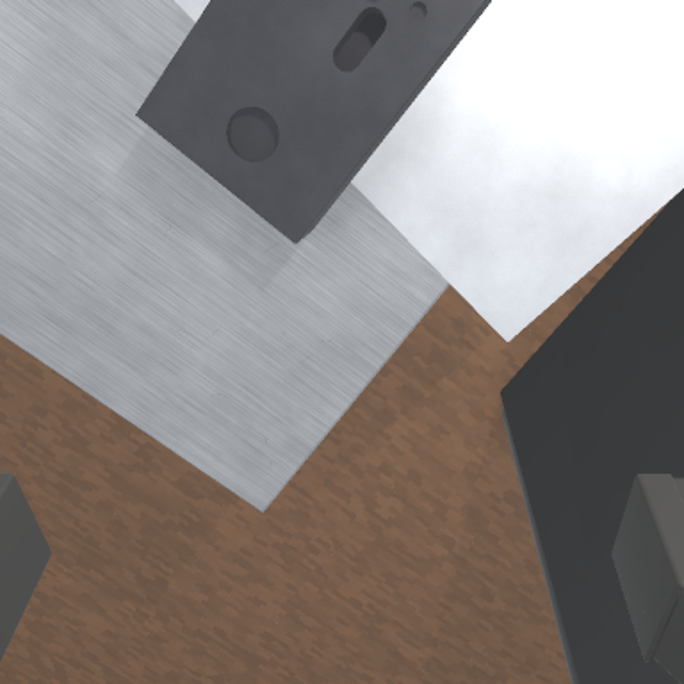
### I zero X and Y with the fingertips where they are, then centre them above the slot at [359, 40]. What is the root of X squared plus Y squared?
4.2 inches.

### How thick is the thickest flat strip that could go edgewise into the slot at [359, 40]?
0.6 inches.

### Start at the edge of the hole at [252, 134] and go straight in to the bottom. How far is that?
0.3 inches.

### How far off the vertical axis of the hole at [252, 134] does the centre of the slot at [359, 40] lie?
3.1 inches.

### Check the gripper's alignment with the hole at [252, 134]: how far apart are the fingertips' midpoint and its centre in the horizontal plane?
4.0 inches.

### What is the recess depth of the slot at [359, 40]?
0.7 inches.

